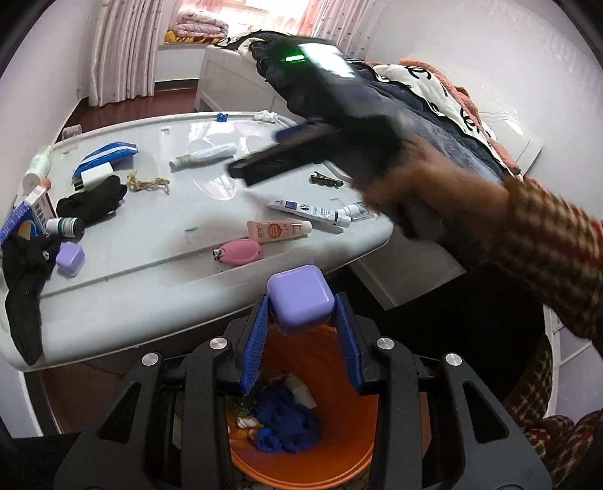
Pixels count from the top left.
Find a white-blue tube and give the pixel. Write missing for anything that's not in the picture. (307, 211)
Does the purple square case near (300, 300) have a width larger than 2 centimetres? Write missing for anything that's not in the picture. Yes.
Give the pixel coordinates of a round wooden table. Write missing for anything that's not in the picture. missing
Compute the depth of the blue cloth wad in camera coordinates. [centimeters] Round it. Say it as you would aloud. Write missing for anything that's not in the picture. Thirty-one centimetres.
